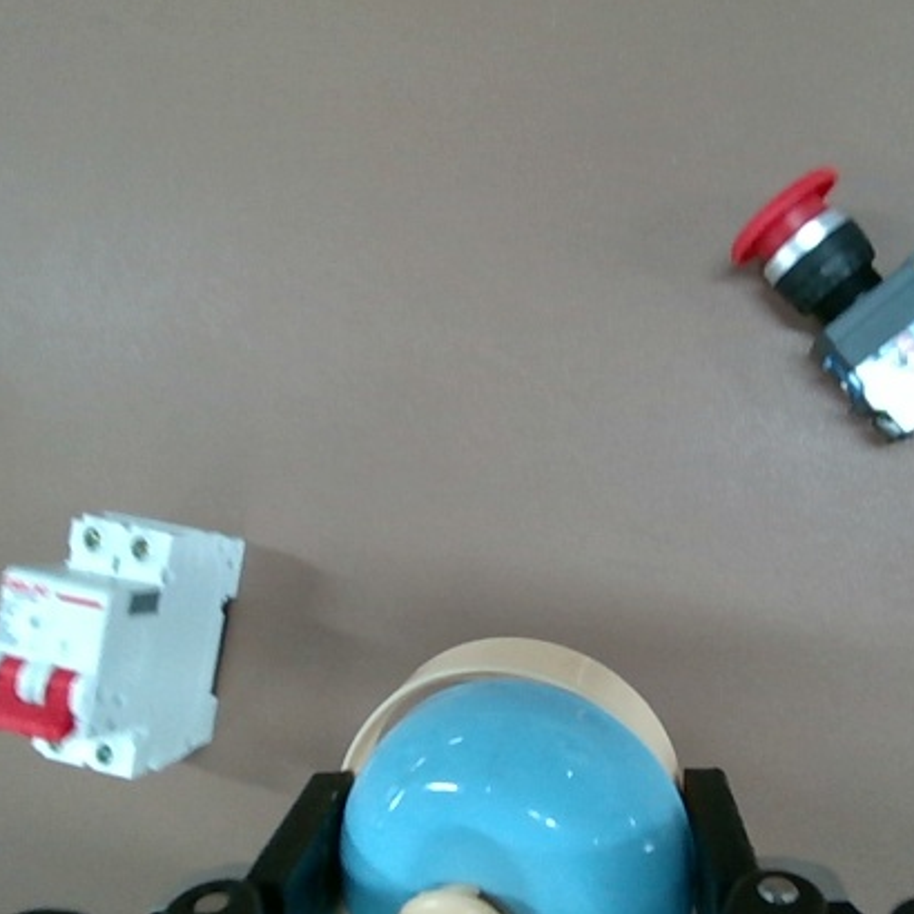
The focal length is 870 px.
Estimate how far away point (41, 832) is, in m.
0.313
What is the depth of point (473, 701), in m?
0.133
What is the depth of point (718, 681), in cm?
27.2
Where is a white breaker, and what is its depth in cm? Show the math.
Location: (105, 647)
Opposite edges: (80, 766), (134, 517)
Size in pixels = sqrt((134 - 80)^2 + (766 - 517)^2) = 255 px
True size: about 7.7 cm
Depth = focal length * true size / size in pixels = 870 * 7.7 / 255 = 26.3 cm
